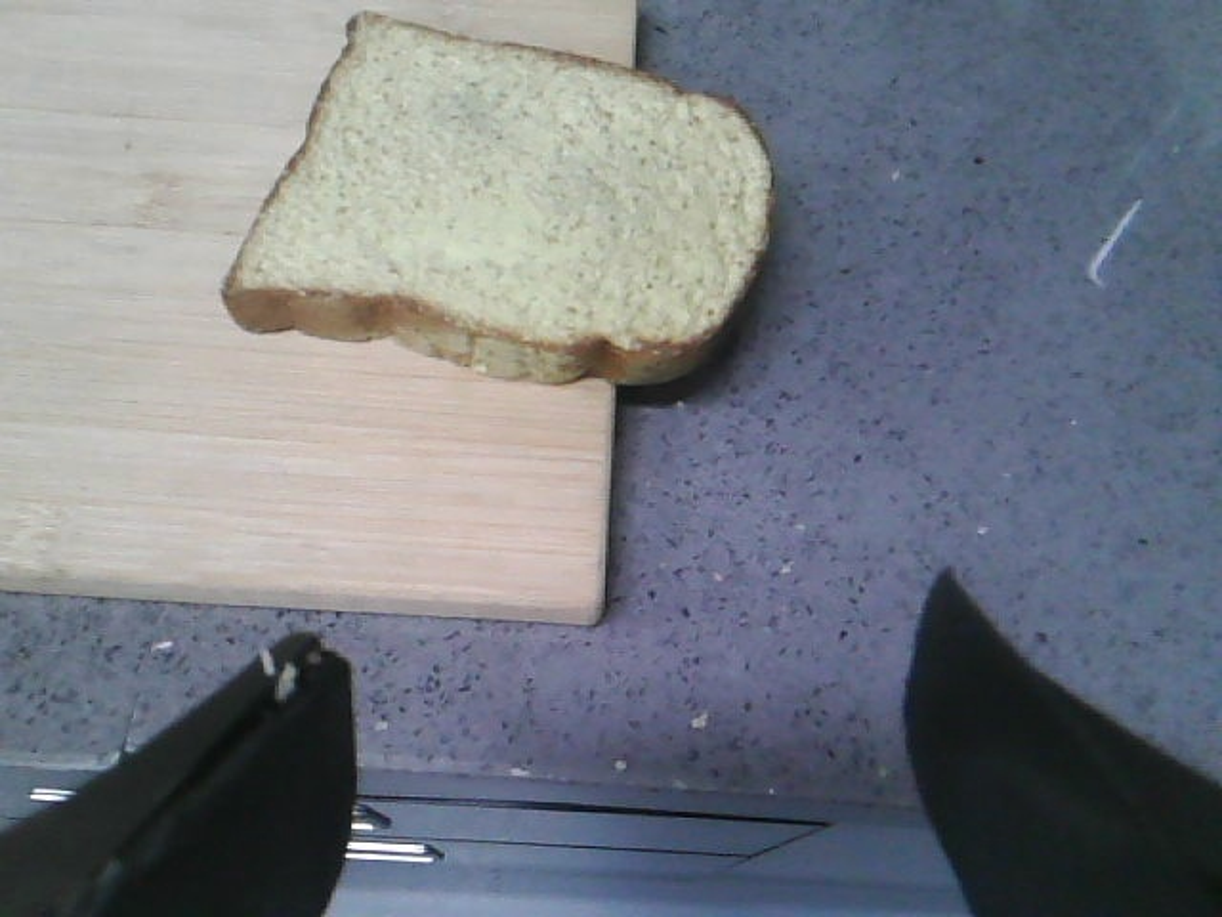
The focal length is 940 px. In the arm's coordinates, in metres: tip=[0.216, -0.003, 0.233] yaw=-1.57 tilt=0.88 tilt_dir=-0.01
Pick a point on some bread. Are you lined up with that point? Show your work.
Bread: at (506, 201)
Going straight down, the gripper lands at: (621, 834)
Gap right in the image ≈ -0.031 m
Gap up in the image ≈ 0.166 m
Image right, in the arm's axes = (cos(yaw), sin(yaw)) = (cos(-1.57), sin(-1.57)) = (0.001, -1.000)
Image up, in the arm's axes = (-sin(yaw), cos(yaw)) = (1.000, 0.001)
Move = gap right × image right + gap up × image up = -0.031 × (0.001, -1.000) + 0.166 × (1.000, 0.001) = (0.166, 0.031) m
New position = tip + move = (0.216, -0.003) + (0.166, 0.031) = (0.382, 0.028) m
Distance to move = √(0.166² + 0.031²) = 0.169 m
Lined up (within 0.02 m)? 0.169 ≥ 0.02, so no
